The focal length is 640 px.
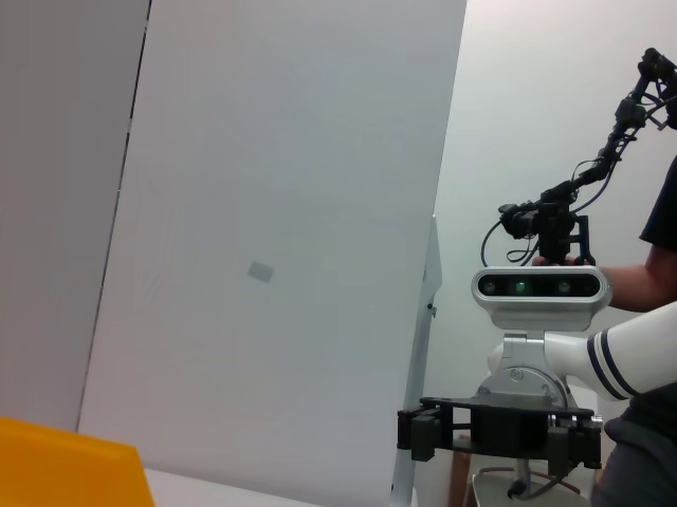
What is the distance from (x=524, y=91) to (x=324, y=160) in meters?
2.00

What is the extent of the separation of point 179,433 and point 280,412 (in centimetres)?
12.8

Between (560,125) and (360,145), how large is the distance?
1.99m

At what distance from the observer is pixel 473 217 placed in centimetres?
257.0

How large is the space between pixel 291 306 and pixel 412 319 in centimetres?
14.9

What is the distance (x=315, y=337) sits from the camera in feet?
2.60

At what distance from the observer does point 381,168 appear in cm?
79.8

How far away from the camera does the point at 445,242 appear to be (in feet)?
8.45

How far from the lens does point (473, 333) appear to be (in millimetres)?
2547

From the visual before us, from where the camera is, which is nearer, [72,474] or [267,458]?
[72,474]

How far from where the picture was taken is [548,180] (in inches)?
100.33

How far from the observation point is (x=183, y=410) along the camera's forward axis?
0.80 meters

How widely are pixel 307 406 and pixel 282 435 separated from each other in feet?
0.15

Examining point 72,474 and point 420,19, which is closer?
point 72,474

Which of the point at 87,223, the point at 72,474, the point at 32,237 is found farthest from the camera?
the point at 87,223

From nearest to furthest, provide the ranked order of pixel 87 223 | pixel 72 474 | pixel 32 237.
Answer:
pixel 72 474, pixel 32 237, pixel 87 223

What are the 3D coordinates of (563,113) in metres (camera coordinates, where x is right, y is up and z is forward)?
(0.911, 0.563, 2.554)

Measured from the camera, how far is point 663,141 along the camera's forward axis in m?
2.37

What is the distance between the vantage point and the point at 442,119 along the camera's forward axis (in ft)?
2.60

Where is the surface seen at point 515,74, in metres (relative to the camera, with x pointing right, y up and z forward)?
(0.732, 0.725, 2.580)

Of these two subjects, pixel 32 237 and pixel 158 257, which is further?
pixel 158 257

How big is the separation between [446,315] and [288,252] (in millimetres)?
1845

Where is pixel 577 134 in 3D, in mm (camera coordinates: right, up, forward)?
(963, 478, 2546)
